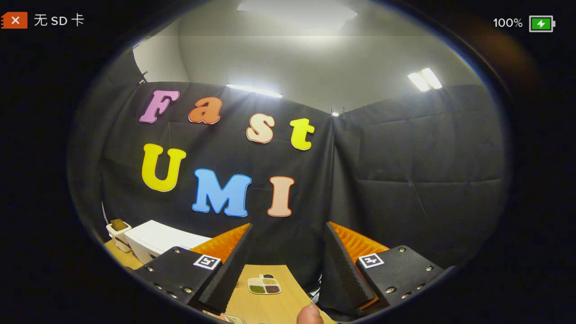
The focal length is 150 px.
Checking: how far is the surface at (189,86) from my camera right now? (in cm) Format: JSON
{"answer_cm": 67.6}

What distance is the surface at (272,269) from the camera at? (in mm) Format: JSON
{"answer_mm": 621}

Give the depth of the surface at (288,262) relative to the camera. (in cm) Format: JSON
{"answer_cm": 73.3}

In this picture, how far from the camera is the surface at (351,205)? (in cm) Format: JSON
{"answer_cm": 76.3}

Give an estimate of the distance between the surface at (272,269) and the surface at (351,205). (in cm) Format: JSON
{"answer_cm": 64.0}

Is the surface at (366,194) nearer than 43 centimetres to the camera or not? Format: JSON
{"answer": false}

